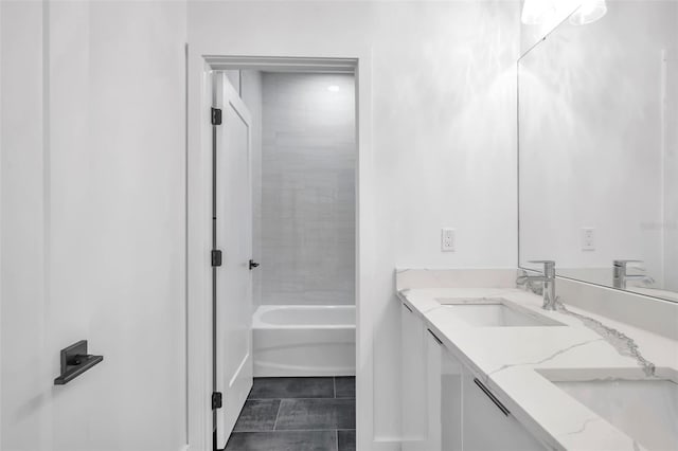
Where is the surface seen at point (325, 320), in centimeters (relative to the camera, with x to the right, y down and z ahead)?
(-13, 90, 348)

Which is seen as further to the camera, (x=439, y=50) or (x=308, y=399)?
(x=308, y=399)

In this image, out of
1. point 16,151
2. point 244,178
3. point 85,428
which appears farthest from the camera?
point 244,178

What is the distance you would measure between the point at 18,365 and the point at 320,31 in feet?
5.75

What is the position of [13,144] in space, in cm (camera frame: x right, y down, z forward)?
(-67, -17, 76)

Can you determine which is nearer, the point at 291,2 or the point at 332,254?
the point at 291,2

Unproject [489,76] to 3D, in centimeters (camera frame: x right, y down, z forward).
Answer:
(78, -77, 188)

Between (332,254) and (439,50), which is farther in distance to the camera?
(332,254)

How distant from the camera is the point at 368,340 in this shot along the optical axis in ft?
6.06

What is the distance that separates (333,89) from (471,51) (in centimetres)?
192

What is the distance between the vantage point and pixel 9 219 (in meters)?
0.75

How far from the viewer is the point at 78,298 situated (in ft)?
3.13

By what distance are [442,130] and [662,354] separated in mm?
1289

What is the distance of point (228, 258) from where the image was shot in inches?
79.7

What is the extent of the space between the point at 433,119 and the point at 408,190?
1.27ft

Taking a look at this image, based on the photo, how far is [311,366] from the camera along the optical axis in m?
2.85

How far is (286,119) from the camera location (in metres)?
3.56

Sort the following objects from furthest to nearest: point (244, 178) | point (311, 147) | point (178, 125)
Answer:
point (311, 147), point (244, 178), point (178, 125)

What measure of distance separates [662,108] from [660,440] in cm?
93

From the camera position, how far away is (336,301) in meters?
3.57

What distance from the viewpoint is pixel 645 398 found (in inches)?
32.7

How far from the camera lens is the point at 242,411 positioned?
91.2 inches

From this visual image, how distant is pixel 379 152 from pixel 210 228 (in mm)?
948
